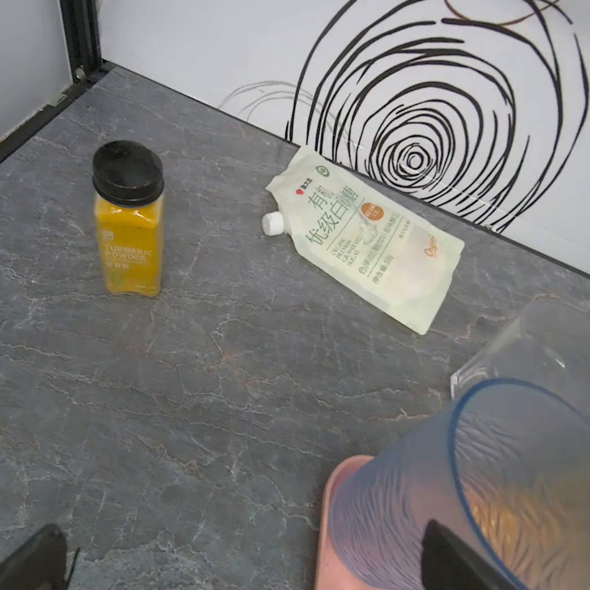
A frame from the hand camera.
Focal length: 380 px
1. Would cropping away the right half of the photo leave the turmeric bottle at (130,185) in it?
yes
2. If a depth cutoff kept only the closer of the white spouted pouch at (375,246) and the turmeric bottle at (130,185), would the white spouted pouch at (375,246) be cut out?
yes
3. Suppose both were swapped for identical balls at the same spots. Which ball would appear tinier, the white spouted pouch at (375,246) or the turmeric bottle at (130,185)?
the white spouted pouch
4. Slicing the image top to bottom at a point between the white spouted pouch at (375,246) and the turmeric bottle at (130,185), would the turmeric bottle at (130,185) be in the left or right half?
left
